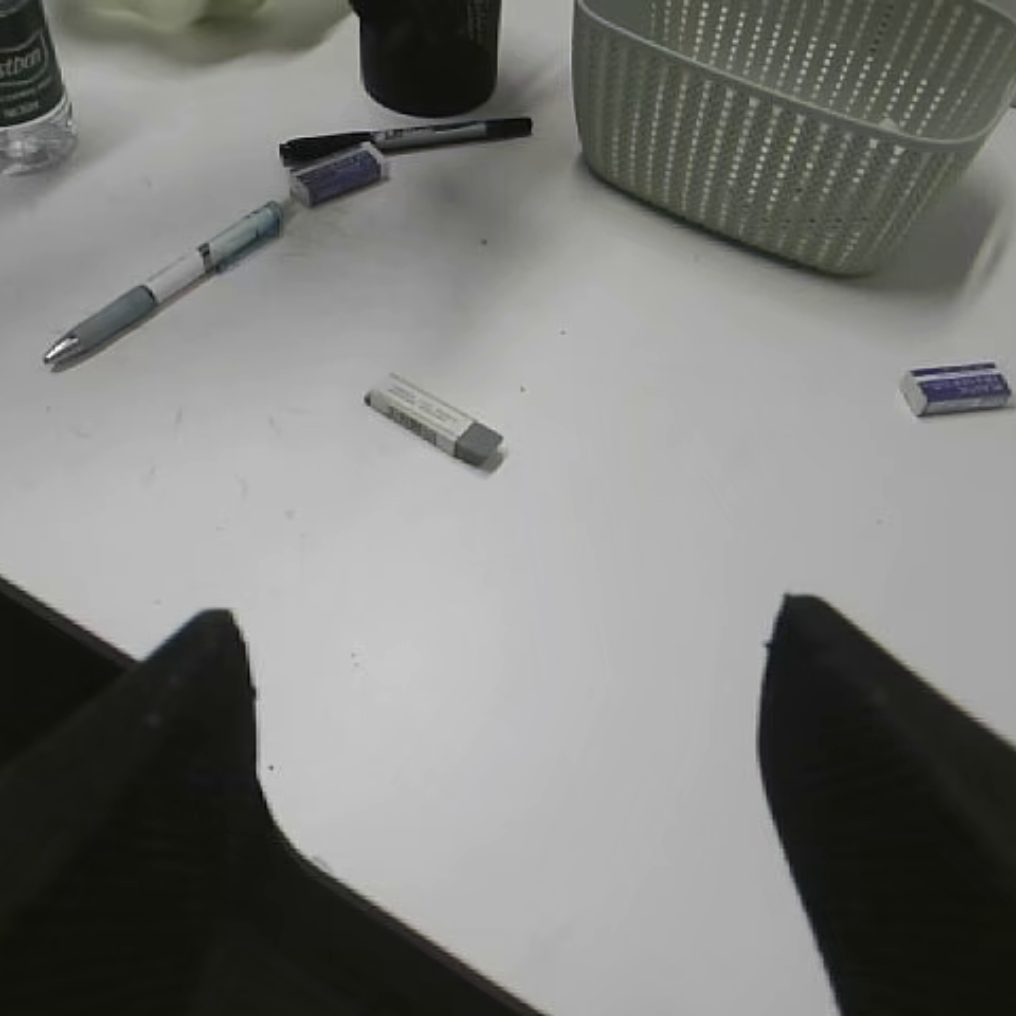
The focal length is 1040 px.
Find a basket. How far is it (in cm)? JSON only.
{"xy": [796, 117], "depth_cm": 44.7}
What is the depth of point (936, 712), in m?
0.093
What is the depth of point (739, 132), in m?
0.466
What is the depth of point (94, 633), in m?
0.361
